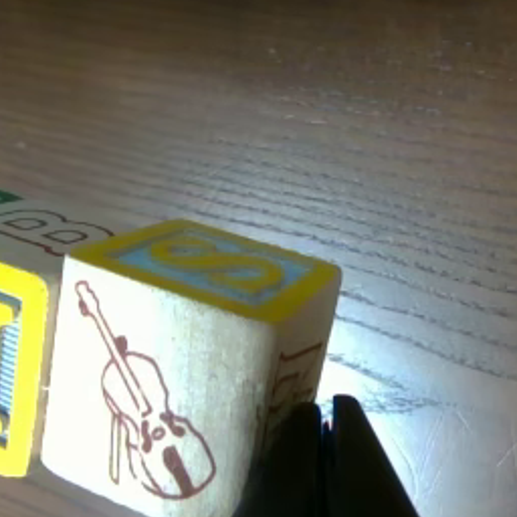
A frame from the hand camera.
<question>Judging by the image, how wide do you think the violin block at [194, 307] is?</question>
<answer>3.2 cm</answer>
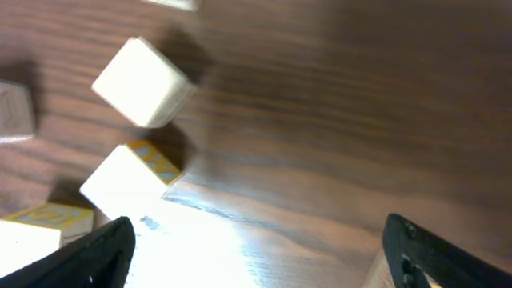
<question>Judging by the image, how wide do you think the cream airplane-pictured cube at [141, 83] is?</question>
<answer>4.0 cm</answer>
